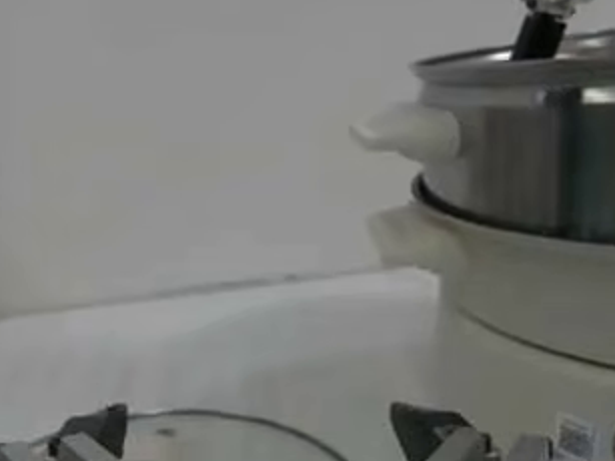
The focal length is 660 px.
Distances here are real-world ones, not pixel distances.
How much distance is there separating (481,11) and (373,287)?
282 millimetres

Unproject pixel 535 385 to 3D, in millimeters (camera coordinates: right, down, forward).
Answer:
(105, 73, 319)

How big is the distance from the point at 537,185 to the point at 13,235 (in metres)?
0.554

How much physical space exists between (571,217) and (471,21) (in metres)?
0.423

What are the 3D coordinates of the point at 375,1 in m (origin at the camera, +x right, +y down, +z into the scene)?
(0.062, -0.216, 0.644)

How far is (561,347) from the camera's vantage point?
1.011ft

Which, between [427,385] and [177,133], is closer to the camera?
[427,385]

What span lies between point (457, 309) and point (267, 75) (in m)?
0.368

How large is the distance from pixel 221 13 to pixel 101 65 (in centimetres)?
12.8

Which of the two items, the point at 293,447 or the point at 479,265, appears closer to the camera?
the point at 479,265

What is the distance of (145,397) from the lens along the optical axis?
0.486 meters

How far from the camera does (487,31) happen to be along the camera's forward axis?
2.170 feet

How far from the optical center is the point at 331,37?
649 millimetres

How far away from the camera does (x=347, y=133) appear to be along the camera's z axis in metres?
0.673

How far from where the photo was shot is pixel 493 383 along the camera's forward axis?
1.119ft

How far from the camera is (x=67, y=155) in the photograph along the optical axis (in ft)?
2.135

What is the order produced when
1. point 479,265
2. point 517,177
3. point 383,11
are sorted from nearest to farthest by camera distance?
point 517,177, point 479,265, point 383,11

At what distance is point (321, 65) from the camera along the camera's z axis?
0.655m

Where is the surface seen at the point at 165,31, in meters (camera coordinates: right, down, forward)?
(-0.139, -0.192, 0.632)

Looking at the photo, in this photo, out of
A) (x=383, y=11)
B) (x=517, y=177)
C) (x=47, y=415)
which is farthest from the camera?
(x=383, y=11)

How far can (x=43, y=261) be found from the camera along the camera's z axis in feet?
2.215

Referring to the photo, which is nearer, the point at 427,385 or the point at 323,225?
the point at 427,385

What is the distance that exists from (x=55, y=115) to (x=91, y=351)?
0.242 m
